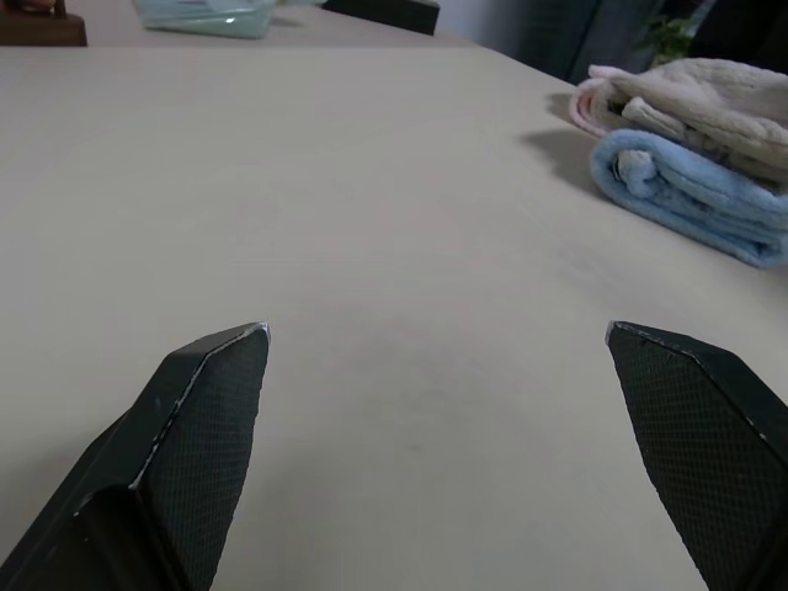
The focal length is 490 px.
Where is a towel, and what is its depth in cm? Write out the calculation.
Position in the image: (658, 179)
Endpoints: (678, 231), (711, 161)
Apparent span = √((711 − 678)² + (231 − 161)²) = 77 px
Real span ≈ 5.1 cm
Distance from the camera = focal length × real span ÷ apparent span = 490 × 5.1 ÷ 77 = 32.5 cm
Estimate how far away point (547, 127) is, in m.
0.470
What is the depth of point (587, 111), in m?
0.495
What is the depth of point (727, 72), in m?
0.371
